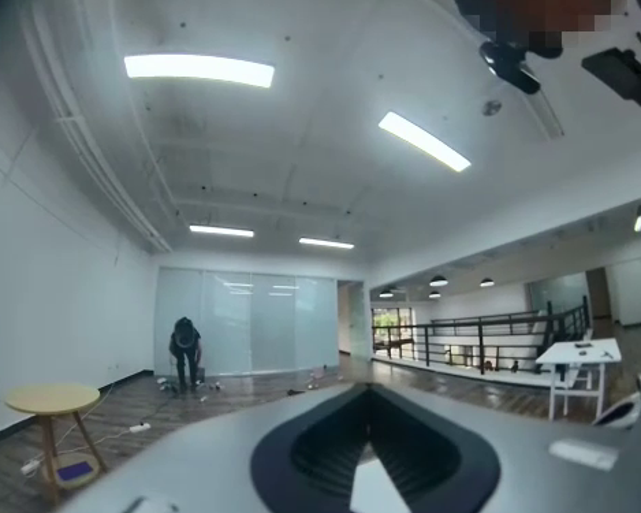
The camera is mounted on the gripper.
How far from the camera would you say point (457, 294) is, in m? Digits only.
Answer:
4.5
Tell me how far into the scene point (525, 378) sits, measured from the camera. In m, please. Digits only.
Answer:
1.6
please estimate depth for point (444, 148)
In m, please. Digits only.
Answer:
1.7
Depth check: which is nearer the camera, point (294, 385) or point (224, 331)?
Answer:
point (294, 385)
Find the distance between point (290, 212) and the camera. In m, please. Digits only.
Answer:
4.1
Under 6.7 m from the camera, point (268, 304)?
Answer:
Yep
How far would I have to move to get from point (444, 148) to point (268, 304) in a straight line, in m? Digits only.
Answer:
4.1
